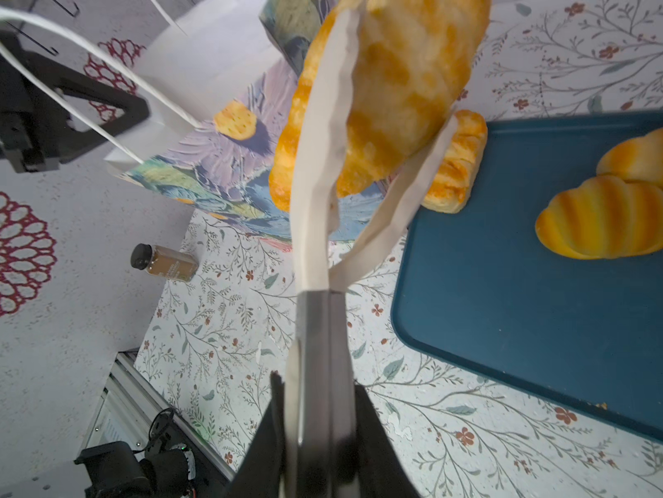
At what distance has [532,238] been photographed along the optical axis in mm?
298

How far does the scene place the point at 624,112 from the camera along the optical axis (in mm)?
287

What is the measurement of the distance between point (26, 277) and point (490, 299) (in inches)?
28.03

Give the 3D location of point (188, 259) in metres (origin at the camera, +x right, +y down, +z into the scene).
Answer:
(-0.283, 0.018, 0.538)

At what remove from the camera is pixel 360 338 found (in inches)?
14.23

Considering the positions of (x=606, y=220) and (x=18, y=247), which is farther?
(x=18, y=247)

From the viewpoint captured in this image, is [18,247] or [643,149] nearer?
[643,149]

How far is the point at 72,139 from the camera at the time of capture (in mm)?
199

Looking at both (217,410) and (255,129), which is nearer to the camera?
(255,129)

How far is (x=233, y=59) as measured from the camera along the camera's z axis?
0.860 ft

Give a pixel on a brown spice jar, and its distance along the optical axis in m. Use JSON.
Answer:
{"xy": [166, 263], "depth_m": 0.499}

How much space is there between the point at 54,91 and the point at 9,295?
0.463m

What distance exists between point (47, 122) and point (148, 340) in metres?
0.497

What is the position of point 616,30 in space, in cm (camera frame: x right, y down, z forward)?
(32.0, -22.9, 31.7)

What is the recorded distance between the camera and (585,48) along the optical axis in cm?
32.7

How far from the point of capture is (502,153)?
334mm

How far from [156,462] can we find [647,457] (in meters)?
0.523

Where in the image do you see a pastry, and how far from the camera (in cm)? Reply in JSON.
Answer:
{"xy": [456, 163], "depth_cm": 31.5}

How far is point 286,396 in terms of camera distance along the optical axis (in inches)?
2.78
